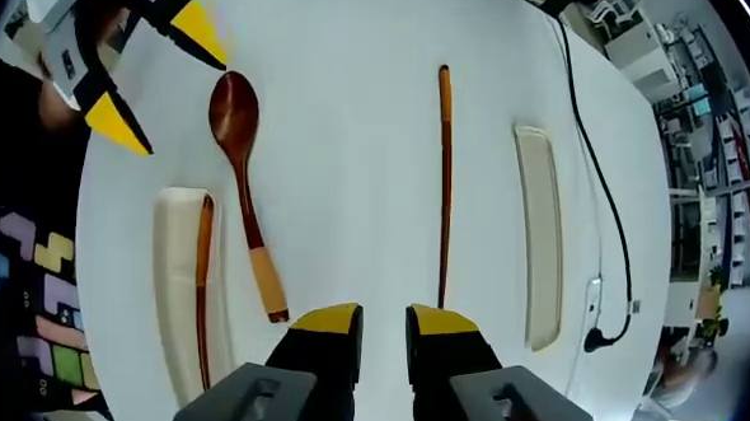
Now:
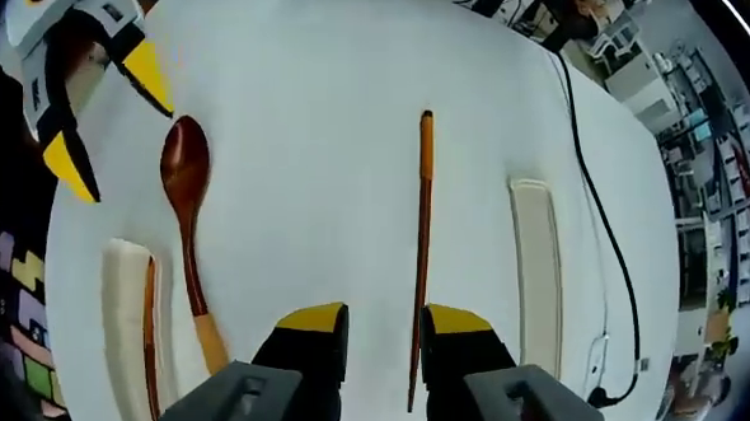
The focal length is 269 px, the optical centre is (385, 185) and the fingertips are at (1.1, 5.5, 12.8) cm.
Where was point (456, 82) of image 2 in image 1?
[466, 41]
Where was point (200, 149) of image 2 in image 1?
[249, 99]
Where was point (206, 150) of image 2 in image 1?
[255, 100]
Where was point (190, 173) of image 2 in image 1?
[240, 119]
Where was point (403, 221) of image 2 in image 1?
[428, 158]
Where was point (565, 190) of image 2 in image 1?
[563, 144]
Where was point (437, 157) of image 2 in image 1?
[455, 104]
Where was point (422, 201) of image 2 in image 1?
[444, 140]
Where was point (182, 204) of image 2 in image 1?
[235, 147]
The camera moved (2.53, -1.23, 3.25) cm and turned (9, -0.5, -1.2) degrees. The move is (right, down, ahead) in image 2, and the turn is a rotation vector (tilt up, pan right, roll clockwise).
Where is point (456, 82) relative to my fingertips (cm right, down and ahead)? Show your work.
Match in image 1: (466, 41)
Lens distortion: too large to triangulate
Depth by eye ≈ 24.6 cm
Right of the camera ≈ 7.1 cm
Down from the camera ≈ -10.3 cm
From the fingertips = (right, down, depth) − fingertips = (7.1, -10.3, 24.6) − (1.1, 5.5, 12.8) = (6.0, -15.8, 11.8) cm
Between the fingers? no
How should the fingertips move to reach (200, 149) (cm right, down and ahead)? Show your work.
Match in image 1: (249, 99)
Lens distortion: too large to triangulate
Depth by eye ≈ 14.5 cm
Right of the camera ≈ -12.2 cm
Down from the camera ≈ -2.4 cm
From the fingertips = (right, down, depth) − fingertips = (-12.2, -2.4, 14.5) − (1.1, 5.5, 12.8) = (-13.3, -7.9, 1.7) cm
Between the fingers? no
